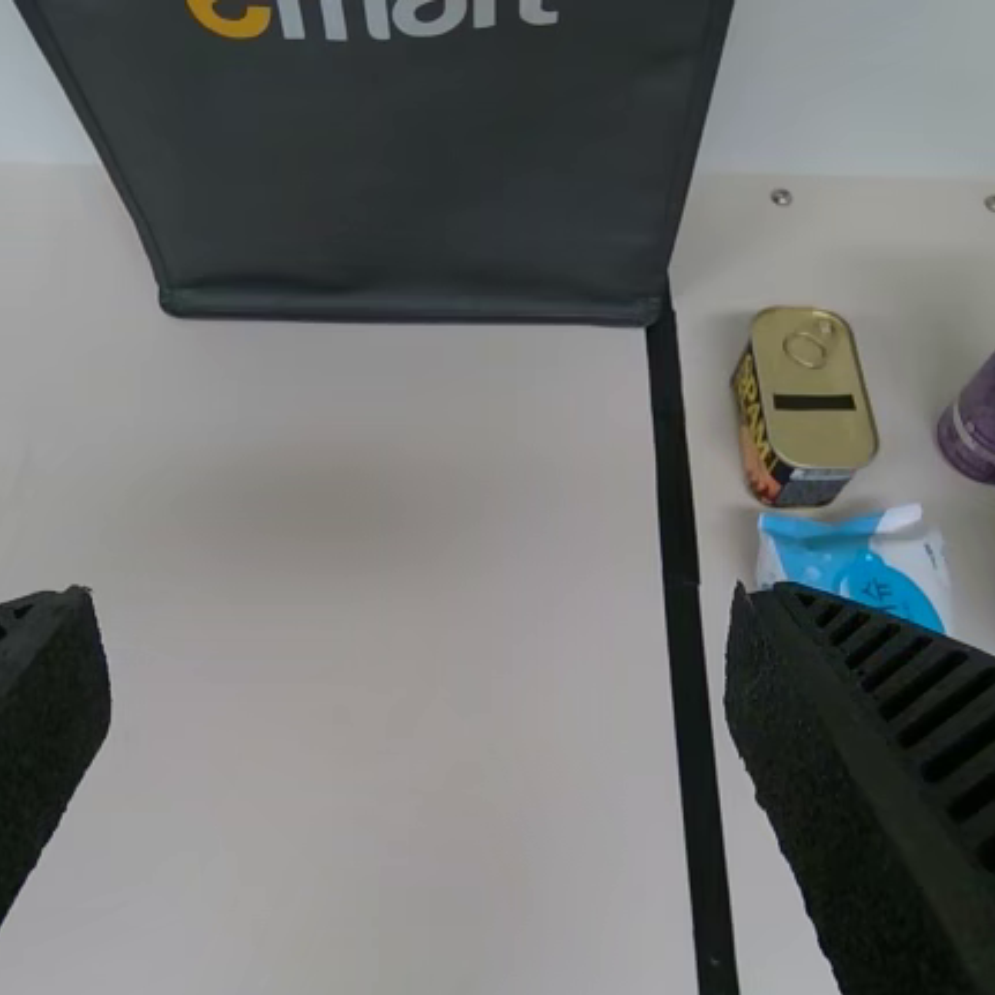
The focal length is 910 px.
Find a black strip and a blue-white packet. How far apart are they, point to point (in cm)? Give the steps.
Black strip: pixel (682, 555), depth ≈ 48.1 cm
Blue-white packet: pixel (883, 559), depth ≈ 42.2 cm
Offset in the image plane ≈ 8.1 cm
Depth offset = 48.1 - 42.2 = 5.9 cm
Distance = sqrt(offset in the image plane^2 + depth offset^2) = sqrt(8.1^2 + 5.9^2) = 10.0 cm
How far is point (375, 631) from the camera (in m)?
0.460
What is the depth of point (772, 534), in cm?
44.5
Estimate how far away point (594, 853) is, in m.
0.416
